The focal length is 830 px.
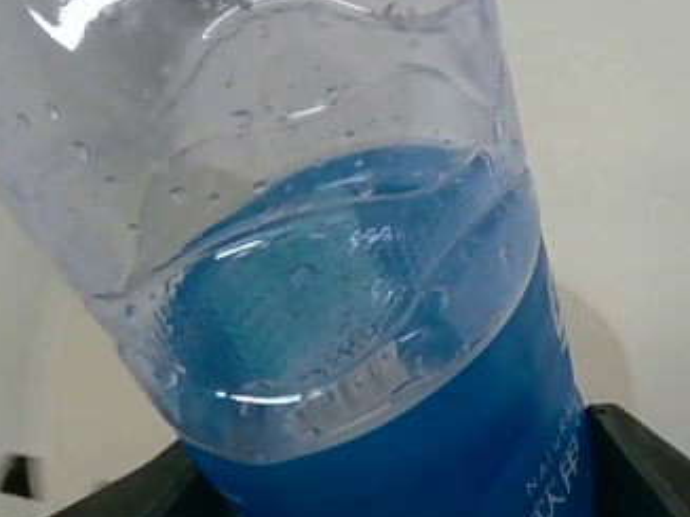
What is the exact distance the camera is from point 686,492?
94 millimetres

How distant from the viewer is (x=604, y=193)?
1.520 feet

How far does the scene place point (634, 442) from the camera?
0.115 metres

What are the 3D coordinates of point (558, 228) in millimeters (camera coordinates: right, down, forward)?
(126, -17, 480)

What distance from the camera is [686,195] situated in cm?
42.7

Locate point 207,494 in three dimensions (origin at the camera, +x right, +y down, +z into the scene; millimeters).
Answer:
(-19, 32, 115)

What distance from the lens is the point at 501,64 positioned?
0.522 meters

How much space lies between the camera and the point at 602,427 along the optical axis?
125 mm

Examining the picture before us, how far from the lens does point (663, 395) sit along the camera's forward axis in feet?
1.377

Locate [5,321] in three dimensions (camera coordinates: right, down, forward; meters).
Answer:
(-0.303, 0.058, 0.779)

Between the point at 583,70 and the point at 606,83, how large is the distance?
1.9 centimetres

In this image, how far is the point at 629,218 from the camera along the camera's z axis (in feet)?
1.473

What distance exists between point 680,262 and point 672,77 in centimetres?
10.4

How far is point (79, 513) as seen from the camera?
0.319 feet
